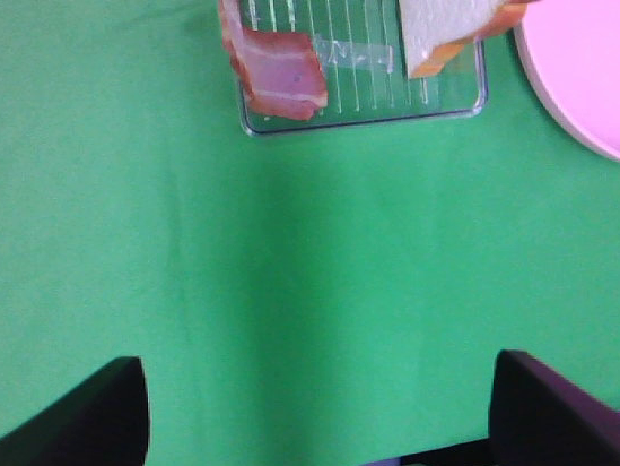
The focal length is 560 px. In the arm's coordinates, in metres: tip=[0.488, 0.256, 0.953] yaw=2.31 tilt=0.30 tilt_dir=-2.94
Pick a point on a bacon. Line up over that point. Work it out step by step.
Bacon: at (278, 68)
Spot straight below the gripper: (252, 260)
Error right in the picture ~ 0.014 m
Error up in the picture ~ 0.113 m
Picture right, in the arm's axes = (cos(yaw), sin(yaw)) = (cos(2.31), sin(2.31)) = (-0.674, 0.739)
Picture up, in the arm's axes = (-sin(yaw), cos(yaw)) = (-0.739, -0.674)
Move = error right * picture right + error up * picture up = 0.014 * (-0.674, 0.739) + 0.113 * (-0.739, -0.674) = (-0.093, -0.066) m
Goal = tip + move = (0.488, 0.256) + (-0.093, -0.066) = (0.395, 0.190) m
Distance to move = sqrt((-0.093)**2 + (-0.066)**2) = 0.114 m
Lined up before the move (within 0.02 m)? 0.114 >= 0.02, so no
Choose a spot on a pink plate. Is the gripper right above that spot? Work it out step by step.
Pink plate: at (602, 59)
Spot straight below the gripper: (252, 260)
Error right in the picture ~ 0.220 m
Error up in the picture ~ 0.131 m
Picture right, in the arm's axes = (cos(yaw), sin(yaw)) = (cos(2.31), sin(2.31)) = (-0.674, 0.739)
Picture up, in the arm's axes = (-sin(yaw), cos(yaw)) = (-0.739, -0.674)
Move = error right * picture right + error up * picture up = 0.220 * (-0.674, 0.739) + 0.131 * (-0.739, -0.674) = (-0.245, 0.074) m
Goal = tip + move = (0.488, 0.256) + (-0.245, 0.074) = (0.243, 0.330) m
Distance to move = sqrt((-0.245)**2 + 0.074**2) = 0.256 m
Lined up (within 0.02 m)? 0.256 >= 0.02, so no
